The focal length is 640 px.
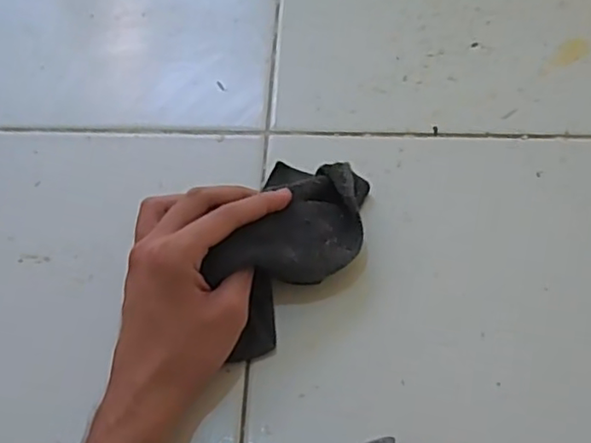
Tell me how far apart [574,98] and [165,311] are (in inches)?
14.39

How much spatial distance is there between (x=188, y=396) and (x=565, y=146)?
33.5 centimetres

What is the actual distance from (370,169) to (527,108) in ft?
0.46

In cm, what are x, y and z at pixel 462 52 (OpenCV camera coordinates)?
(14.3, -14.5, 54.4)

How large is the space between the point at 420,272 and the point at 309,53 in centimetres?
22.5

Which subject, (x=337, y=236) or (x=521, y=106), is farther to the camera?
(x=521, y=106)

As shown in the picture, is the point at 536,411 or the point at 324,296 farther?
the point at 324,296

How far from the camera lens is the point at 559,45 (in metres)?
0.54

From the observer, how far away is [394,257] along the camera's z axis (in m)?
0.44

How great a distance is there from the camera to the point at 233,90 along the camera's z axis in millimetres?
529

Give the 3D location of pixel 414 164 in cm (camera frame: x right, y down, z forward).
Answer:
(9.0, -4.3, 48.4)

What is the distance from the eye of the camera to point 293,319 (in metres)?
0.42

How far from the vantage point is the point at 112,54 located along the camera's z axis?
56.0 cm

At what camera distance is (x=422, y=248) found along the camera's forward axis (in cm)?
44.4

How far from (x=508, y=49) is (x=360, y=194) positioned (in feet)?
0.67

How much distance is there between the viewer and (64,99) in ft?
1.78

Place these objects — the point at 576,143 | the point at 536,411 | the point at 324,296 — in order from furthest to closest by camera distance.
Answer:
the point at 576,143, the point at 324,296, the point at 536,411

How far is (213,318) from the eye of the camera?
37.5cm

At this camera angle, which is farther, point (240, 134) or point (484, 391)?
point (240, 134)

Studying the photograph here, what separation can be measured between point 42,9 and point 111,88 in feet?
0.40

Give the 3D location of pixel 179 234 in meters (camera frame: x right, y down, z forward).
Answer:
(-0.068, 0.008, 0.372)

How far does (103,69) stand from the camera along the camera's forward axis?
1.824 ft

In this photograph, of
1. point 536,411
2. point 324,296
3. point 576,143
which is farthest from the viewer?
point 576,143
